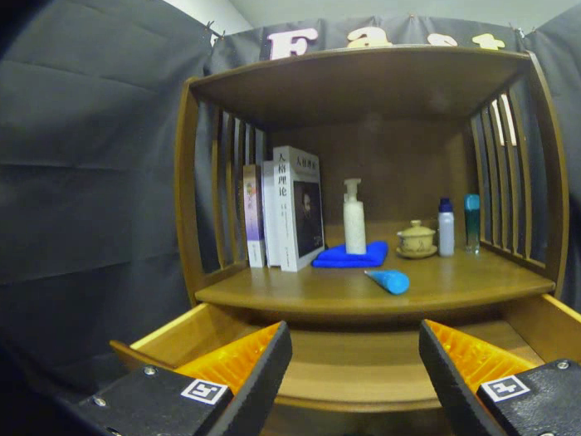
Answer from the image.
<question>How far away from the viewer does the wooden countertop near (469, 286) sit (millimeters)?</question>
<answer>~307 millimeters</answer>
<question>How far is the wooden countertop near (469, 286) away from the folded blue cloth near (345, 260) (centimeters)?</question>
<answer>~24.7 centimeters</answer>
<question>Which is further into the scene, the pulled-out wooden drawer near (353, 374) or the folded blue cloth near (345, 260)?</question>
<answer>The folded blue cloth</answer>
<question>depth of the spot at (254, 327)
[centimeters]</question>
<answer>~48.2 centimeters</answer>
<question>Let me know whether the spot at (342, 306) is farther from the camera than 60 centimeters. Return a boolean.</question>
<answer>False</answer>
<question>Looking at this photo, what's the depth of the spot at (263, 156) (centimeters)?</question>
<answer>~66.7 centimeters</answer>
